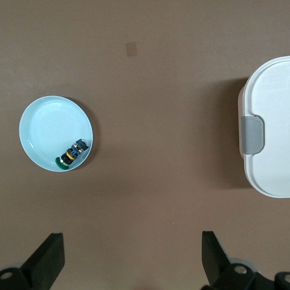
In the eye-in-hand camera, how far vertically is the switch at (72, 152) from the gripper's approach line (millimetres)? Format: JSON Use signs: + is down.
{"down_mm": -17}
In this picture, the switch at (72, 152) is left of the gripper or right? Format: JSON
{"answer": "left"}
How far ahead along the tool axis is the switch at (72, 152) from the TCP (millimetres)? Format: JSON
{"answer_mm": 382}
